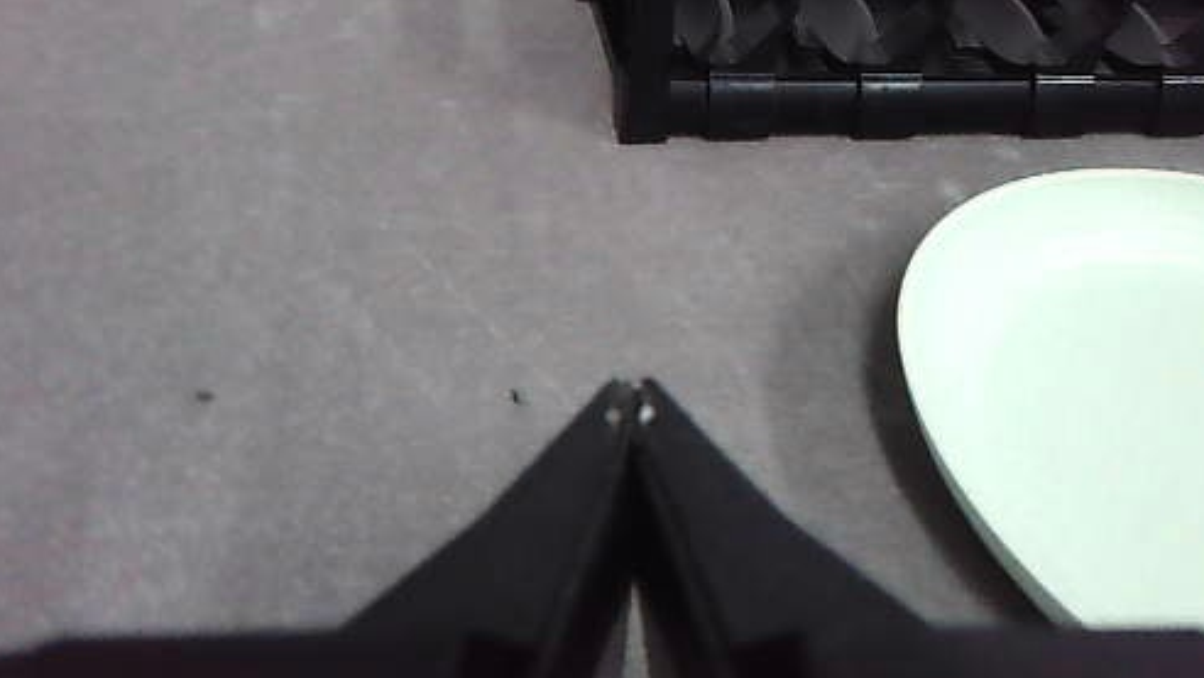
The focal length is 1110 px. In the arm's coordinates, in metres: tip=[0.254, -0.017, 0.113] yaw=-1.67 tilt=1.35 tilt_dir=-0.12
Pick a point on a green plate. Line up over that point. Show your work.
Green plate: at (1175, 414)
Where the gripper would land: below the image
Offset right in the image ≈ 0.153 m
Offset up in the image ≈ 0.116 m
Image right, in the arm's axes = (cos(yaw), sin(yaw)) = (cos(-1.67), sin(-1.67)) = (-0.099, -0.995)
Image up, in the arm's axes = (-sin(yaw), cos(yaw)) = (0.995, -0.099)
Move = offset right × image right + offset up × image up = 0.153 × (-0.099, -0.995) + 0.116 × (0.995, -0.099) = (0.100, -0.164) m
New position = tip + move = (0.254, -0.017) + (0.100, -0.164) = (0.354, -0.181) m
Length of the move = √(0.100² + (-0.164)²) = 0.192 m
Lined up to begin with (within 0.02 m)? 0.192 ≥ 0.02, so no
